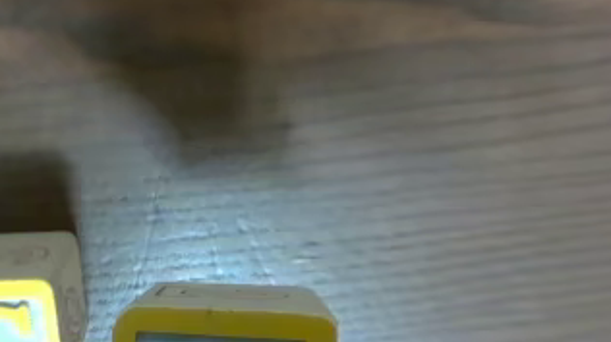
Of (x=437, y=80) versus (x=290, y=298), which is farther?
(x=437, y=80)

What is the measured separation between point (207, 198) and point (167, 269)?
0.071 feet

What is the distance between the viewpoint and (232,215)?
158 mm

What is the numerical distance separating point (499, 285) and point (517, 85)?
0.052 meters

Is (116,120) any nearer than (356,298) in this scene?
Yes

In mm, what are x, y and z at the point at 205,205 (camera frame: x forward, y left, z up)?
(156, 25, -9)

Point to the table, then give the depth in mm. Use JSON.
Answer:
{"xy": [553, 126], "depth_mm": 166}

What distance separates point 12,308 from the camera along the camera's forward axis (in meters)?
0.123

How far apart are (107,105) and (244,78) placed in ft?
0.110

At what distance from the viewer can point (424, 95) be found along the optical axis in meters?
0.159

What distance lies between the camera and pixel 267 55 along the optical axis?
0.150 meters

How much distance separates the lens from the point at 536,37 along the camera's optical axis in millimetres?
160

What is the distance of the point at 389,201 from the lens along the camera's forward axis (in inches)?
6.45

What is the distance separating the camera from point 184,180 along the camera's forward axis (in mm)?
154

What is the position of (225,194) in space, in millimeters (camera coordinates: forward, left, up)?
(156, 20, -6)

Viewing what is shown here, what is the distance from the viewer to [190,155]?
153 millimetres

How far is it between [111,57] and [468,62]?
86mm

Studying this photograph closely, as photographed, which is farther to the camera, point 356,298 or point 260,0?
point 356,298
